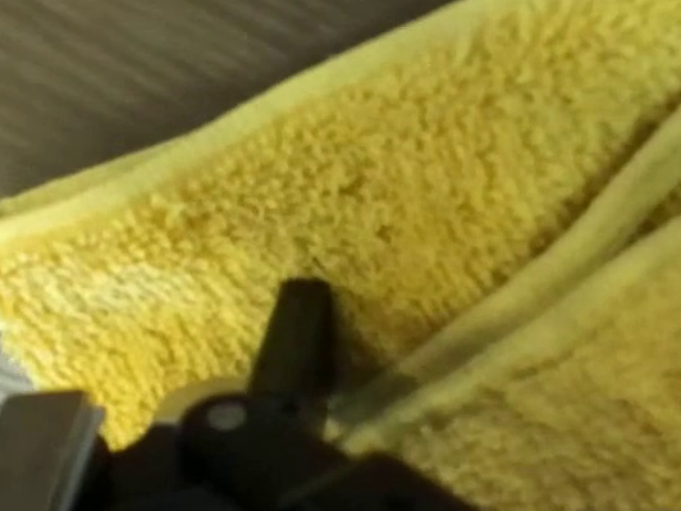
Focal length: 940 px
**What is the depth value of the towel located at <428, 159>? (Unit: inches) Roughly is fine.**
The towel located at <428, 159> sits about 5 inches away.

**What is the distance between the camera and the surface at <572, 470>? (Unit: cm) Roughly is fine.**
About 14 centimetres.

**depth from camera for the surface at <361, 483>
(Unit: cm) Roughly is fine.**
Around 10 centimetres.

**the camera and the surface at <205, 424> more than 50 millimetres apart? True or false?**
True

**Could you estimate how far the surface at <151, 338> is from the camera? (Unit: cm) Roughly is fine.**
Depth: 16 centimetres.

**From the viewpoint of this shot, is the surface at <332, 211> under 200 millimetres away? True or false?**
True

